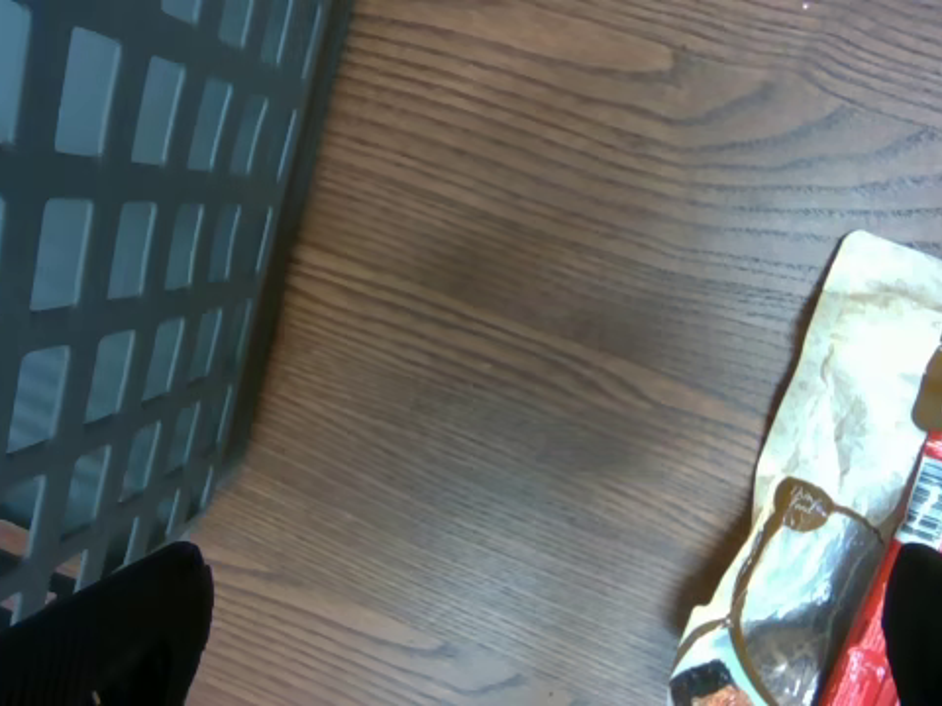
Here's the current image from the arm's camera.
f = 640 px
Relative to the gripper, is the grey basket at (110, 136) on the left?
Yes.
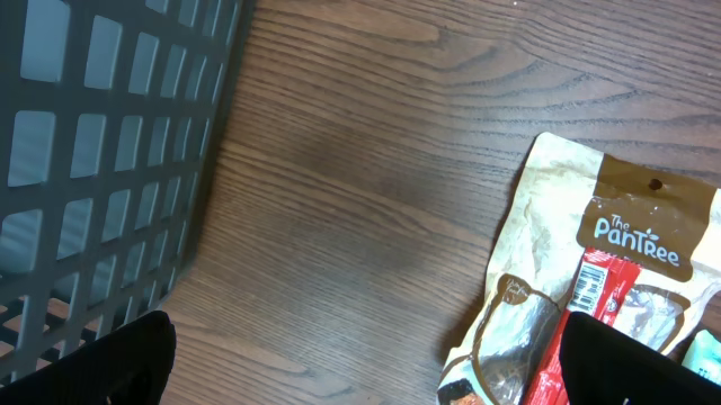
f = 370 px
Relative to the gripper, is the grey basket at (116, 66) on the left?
Yes.
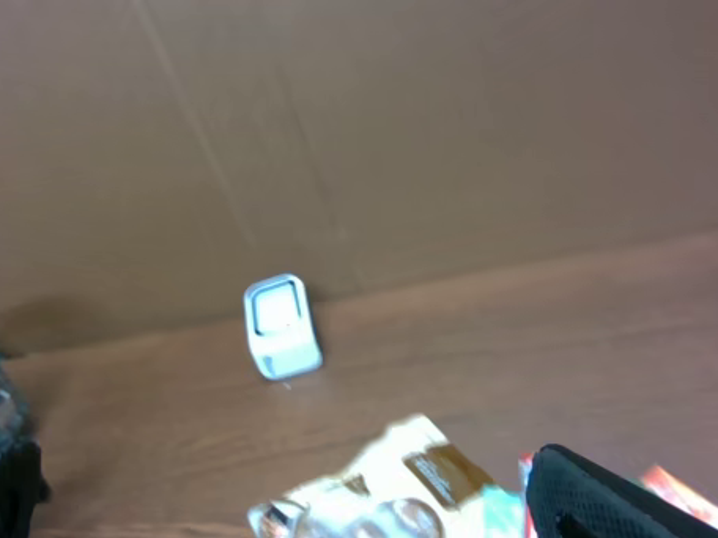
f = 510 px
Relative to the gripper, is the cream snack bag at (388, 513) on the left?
No.
